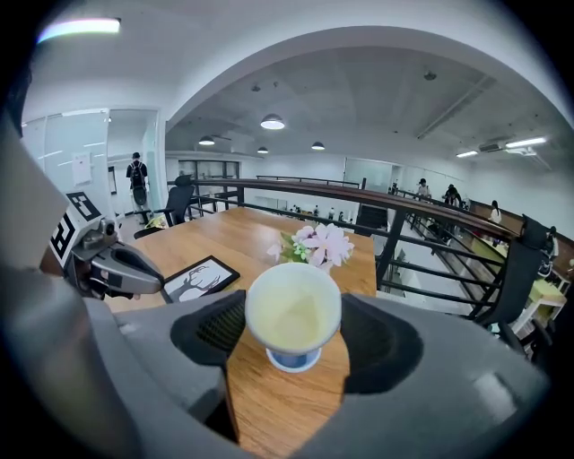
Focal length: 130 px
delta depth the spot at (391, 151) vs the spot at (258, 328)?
378.8 cm
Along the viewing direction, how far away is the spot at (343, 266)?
44.7 cm
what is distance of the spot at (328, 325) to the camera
7.4 cm
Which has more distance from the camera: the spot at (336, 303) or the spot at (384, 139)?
the spot at (384, 139)
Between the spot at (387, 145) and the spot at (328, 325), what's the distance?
587.2 cm
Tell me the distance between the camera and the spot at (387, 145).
380.5 cm
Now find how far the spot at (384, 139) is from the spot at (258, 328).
579.8 cm
